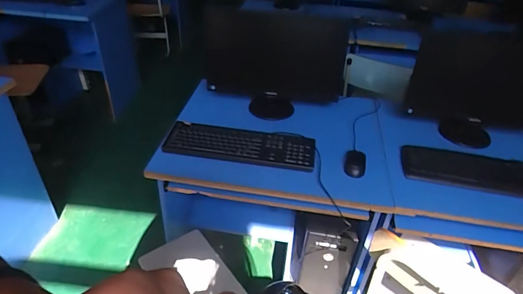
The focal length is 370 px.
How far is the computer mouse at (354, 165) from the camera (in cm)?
110.4
